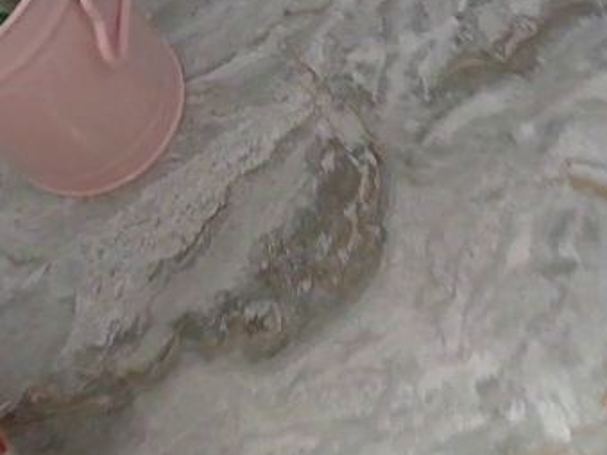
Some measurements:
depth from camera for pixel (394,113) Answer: Around 312 mm
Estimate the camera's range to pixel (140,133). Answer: Around 307 mm
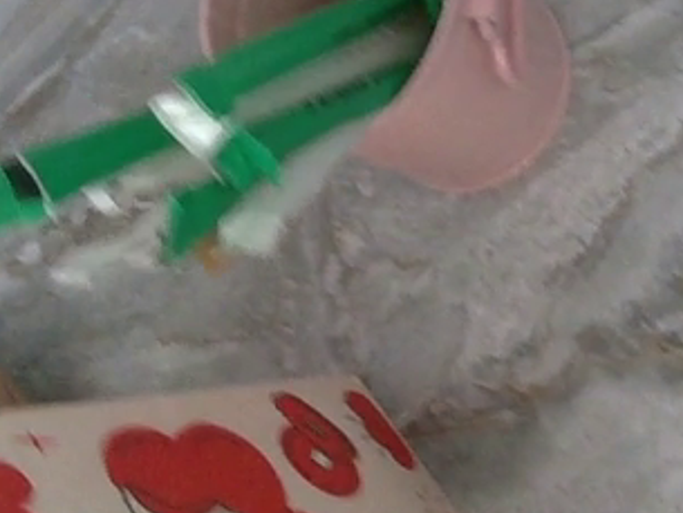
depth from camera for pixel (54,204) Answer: Around 179 mm
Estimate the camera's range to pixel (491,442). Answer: Around 352 mm
